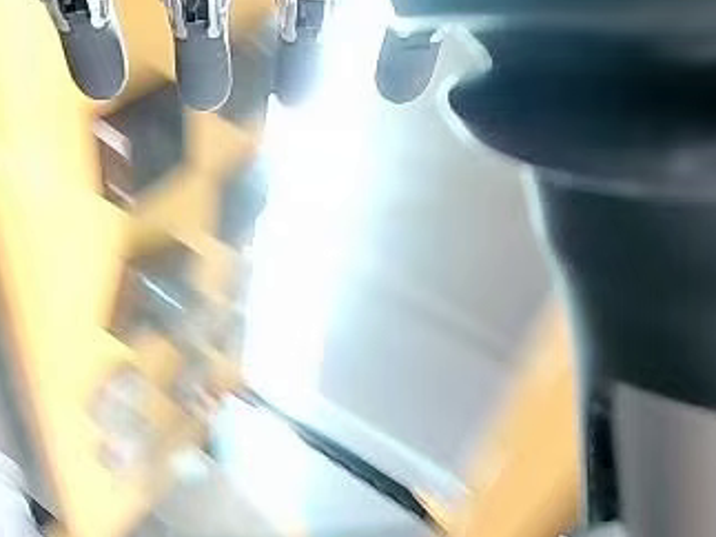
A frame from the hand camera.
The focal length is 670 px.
When the point at (637, 203) and the point at (109, 294) are compared by camera distance, the farther is the point at (109, 294).
Along the optical axis, the point at (218, 25) is offset behind the point at (690, 134) by 9.9 centimeters.
Seen from the camera, the point at (471, 134) lies at a depth of 6.8 centimeters.
From the point at (637, 203) to the point at (497, 25) it is 2.1 centimeters.
